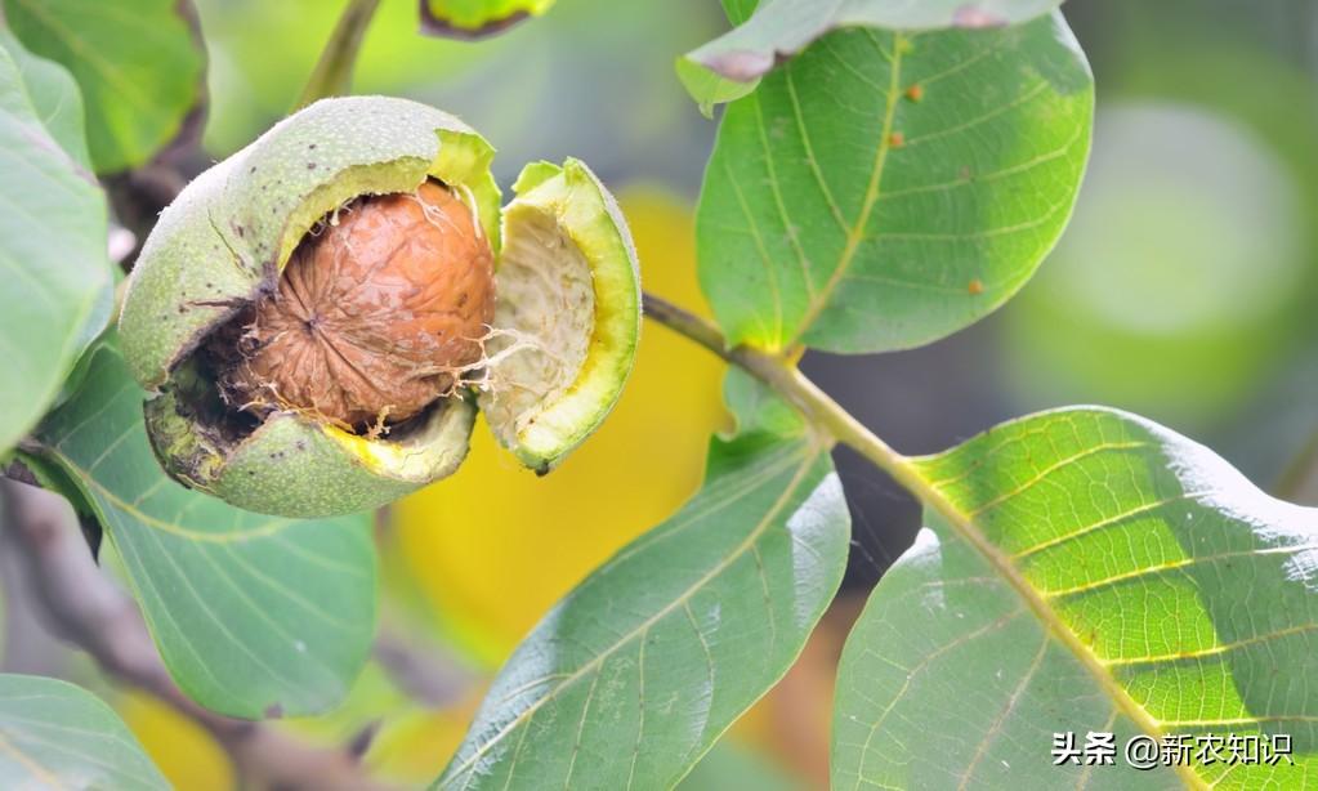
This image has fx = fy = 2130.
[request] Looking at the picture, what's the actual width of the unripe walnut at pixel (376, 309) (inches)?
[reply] 2.0
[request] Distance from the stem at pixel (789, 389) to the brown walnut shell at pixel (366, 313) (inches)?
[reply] 2.6
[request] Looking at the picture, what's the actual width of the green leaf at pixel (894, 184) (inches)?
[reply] 1.7
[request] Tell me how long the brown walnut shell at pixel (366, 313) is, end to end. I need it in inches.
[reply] 1.5
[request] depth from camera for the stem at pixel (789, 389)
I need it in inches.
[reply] 11.9
